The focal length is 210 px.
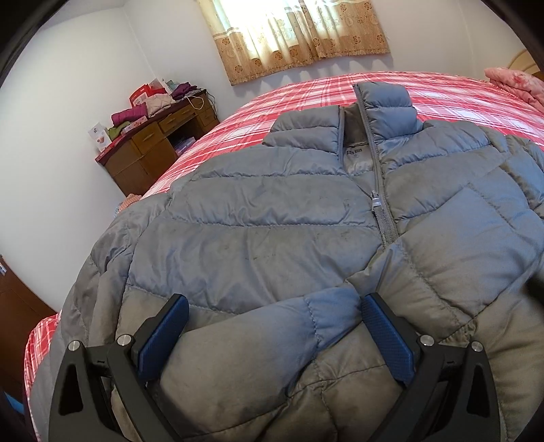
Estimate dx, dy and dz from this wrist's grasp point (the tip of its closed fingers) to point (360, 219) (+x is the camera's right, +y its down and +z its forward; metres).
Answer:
(0.065, -0.047, 0.018)

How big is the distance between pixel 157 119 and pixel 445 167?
1894mm

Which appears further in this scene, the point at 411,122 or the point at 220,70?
the point at 220,70

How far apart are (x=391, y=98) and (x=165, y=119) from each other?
1.856 meters

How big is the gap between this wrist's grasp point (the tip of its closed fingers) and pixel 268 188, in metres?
0.098

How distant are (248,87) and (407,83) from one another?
1.855 m

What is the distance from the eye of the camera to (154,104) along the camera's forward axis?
1432 mm

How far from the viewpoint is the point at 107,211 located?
4.957ft

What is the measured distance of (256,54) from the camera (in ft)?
4.801

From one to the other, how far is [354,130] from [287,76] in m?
2.026

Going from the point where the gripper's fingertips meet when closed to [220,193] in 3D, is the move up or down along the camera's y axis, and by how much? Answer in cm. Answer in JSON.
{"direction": "up", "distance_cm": 7.4}

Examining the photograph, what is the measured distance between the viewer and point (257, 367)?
0.253 feet

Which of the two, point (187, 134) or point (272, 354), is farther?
point (187, 134)

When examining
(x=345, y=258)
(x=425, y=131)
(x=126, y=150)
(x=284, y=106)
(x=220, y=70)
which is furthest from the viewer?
(x=220, y=70)

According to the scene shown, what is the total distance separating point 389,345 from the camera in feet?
0.232

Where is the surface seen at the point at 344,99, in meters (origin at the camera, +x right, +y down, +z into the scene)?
(0.180, -0.341, 0.427)

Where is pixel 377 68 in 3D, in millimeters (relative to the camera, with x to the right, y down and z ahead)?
(978, -1565, 1331)

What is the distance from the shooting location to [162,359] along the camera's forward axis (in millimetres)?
72

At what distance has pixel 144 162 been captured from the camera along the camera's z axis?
1.317m

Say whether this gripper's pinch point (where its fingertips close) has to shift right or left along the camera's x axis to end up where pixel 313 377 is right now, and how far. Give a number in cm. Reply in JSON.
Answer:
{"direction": "right", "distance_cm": 1.9}

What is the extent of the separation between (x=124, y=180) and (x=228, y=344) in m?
1.996

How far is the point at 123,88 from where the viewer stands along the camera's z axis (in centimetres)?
142.8

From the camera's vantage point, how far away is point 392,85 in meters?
0.193

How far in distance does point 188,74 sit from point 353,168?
2558mm

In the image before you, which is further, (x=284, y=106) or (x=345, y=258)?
(x=284, y=106)

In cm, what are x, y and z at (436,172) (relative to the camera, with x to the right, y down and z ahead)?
(13.7, -5.3, 13.1)

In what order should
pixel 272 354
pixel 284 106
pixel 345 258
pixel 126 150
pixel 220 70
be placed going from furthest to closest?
1. pixel 220 70
2. pixel 126 150
3. pixel 284 106
4. pixel 345 258
5. pixel 272 354
